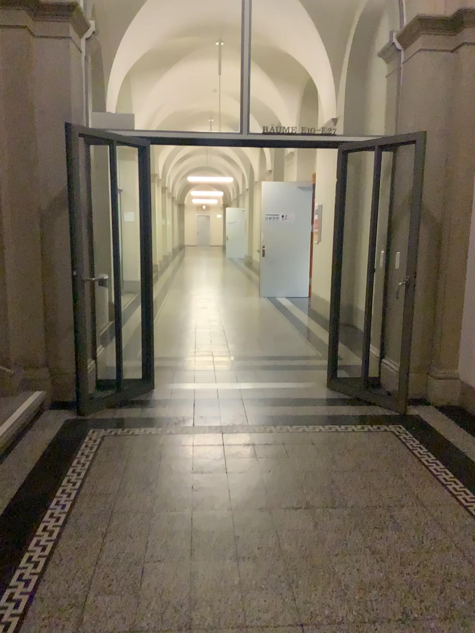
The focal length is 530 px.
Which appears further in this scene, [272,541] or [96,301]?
[96,301]

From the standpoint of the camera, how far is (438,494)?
2.87m

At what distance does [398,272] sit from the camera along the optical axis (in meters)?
4.60

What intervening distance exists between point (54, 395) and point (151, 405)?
777 mm

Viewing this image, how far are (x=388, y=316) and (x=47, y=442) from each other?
3.00 metres

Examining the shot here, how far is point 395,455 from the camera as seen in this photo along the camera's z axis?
334cm

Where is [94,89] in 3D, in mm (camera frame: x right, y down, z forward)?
(-1217, -1885, 4496)

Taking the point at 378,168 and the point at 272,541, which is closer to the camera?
the point at 272,541

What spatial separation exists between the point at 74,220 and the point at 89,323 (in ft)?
2.88

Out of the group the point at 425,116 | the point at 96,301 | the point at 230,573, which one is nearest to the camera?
the point at 230,573

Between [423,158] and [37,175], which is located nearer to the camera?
[37,175]

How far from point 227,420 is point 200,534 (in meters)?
1.47

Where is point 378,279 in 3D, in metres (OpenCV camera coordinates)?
(1.29, -0.27, 4.79)

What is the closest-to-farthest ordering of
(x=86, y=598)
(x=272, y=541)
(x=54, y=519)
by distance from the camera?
1. (x=86, y=598)
2. (x=272, y=541)
3. (x=54, y=519)

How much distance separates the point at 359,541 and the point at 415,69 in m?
3.64

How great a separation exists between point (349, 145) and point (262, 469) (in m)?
2.72

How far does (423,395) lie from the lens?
4.41 meters

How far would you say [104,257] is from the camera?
4.82 meters

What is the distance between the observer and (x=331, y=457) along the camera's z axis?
3.28 meters

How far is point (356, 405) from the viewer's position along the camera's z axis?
4.23 m

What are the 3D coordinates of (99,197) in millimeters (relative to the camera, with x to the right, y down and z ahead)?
(-1216, -988, 4652)

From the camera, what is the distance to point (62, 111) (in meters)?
4.09

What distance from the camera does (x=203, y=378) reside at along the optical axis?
16.0 feet
